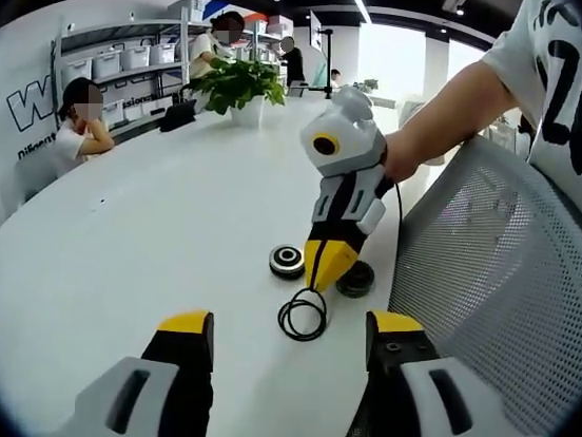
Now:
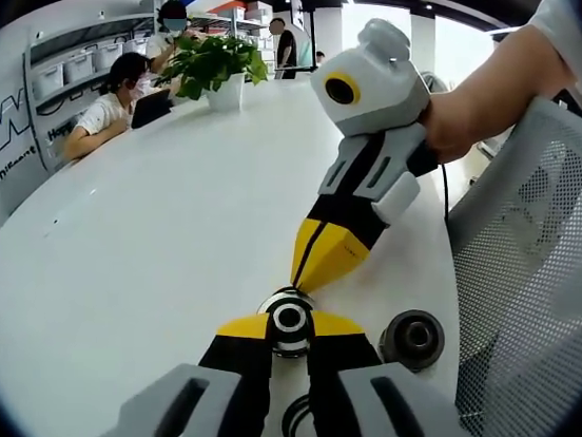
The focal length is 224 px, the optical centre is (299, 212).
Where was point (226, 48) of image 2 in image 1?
[251, 72]
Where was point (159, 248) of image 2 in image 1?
[205, 223]
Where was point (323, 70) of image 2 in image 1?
[317, 125]
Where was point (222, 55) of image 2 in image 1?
[248, 79]
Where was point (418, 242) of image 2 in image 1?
[374, 231]
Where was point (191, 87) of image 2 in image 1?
[218, 102]
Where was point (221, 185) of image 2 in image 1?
[248, 187]
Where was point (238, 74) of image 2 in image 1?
[260, 96]
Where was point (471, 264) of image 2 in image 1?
[411, 249]
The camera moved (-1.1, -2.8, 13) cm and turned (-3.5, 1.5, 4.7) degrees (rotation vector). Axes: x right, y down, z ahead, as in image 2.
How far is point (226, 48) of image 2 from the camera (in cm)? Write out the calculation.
In image 1: (251, 72)
Lens distortion: too large to triangulate
Depth by eye ≈ 55.7 cm
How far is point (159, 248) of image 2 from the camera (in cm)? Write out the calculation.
In image 1: (205, 223)
Lens distortion: too large to triangulate
Depth by eye ≈ 19.6 cm
